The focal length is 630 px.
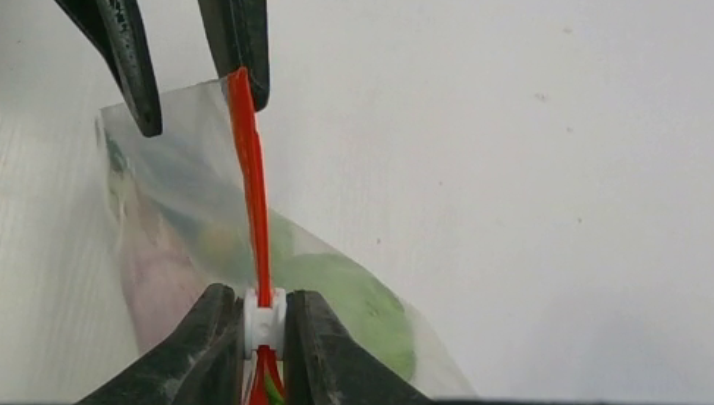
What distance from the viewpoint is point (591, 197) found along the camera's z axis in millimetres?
536

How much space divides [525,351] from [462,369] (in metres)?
0.055

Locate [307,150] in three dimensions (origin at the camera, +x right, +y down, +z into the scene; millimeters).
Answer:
(-36, -37, 449)

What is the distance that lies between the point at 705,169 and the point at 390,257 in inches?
12.51

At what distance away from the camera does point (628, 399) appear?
19.77 inches

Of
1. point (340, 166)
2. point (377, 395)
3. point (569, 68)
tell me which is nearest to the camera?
point (377, 395)

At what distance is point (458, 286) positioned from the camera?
0.469 meters

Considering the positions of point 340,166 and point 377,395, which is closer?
point 377,395

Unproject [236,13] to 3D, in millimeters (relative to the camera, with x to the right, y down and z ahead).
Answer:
(-28, -44, 146)

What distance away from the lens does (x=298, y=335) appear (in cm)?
11.0

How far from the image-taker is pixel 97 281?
0.373 m

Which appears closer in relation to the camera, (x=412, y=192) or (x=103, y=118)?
(x=103, y=118)

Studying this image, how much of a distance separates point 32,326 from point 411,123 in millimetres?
299

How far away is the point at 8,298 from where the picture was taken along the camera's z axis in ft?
1.151

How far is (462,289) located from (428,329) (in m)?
0.041

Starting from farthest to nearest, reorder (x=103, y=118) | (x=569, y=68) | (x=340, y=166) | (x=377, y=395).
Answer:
(x=569, y=68) → (x=340, y=166) → (x=103, y=118) → (x=377, y=395)

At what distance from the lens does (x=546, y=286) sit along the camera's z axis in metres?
0.498

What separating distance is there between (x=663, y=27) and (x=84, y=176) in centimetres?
52.3

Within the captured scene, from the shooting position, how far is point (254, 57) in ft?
0.498

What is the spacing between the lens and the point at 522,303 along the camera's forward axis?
487 millimetres

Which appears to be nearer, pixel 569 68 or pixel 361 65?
pixel 361 65

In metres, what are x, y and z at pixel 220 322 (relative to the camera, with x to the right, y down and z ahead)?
(-0.025, 0.022, 0.113)

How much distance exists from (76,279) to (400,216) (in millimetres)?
227
